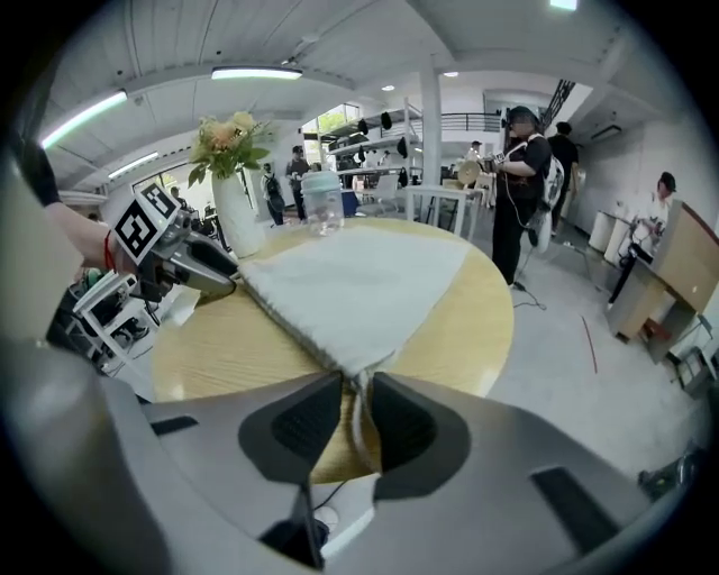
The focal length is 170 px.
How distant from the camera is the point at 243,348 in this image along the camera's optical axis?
0.143 metres

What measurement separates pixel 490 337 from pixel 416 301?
0.082 m

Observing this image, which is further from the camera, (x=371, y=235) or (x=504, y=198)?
(x=504, y=198)

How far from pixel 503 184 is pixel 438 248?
4.462ft

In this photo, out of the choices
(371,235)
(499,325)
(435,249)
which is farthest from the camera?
(371,235)

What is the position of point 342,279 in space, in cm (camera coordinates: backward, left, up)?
(-21.3, 2.5, 1.3)

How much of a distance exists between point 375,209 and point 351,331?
2.462 m

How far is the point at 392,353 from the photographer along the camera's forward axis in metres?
0.125

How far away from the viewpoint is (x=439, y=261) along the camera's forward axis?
0.250m

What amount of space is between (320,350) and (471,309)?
0.159m

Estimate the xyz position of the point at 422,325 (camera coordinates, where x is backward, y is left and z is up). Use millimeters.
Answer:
(-152, -58, -34)

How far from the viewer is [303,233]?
43.7cm

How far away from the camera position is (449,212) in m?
2.341

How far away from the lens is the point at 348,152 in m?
2.688

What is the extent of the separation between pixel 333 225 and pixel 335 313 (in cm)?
27.8

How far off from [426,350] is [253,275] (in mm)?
240

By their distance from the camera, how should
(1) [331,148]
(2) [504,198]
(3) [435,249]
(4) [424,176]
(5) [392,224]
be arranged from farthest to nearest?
(1) [331,148] → (4) [424,176] → (2) [504,198] → (5) [392,224] → (3) [435,249]

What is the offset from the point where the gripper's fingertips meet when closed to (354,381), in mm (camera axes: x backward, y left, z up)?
(0, -2, -10)

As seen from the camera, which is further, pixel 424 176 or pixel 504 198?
pixel 424 176

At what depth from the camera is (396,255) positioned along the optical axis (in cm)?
26.7

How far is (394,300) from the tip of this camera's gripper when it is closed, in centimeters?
9.3

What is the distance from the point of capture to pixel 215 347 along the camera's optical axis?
144mm

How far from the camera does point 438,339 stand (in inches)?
5.43

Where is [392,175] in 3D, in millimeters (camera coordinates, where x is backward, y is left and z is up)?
(-2212, -456, 1688)

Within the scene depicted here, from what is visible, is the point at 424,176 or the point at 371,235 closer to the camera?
the point at 371,235

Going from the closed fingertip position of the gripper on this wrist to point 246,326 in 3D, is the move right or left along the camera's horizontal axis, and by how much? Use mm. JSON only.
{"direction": "left", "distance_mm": 123}
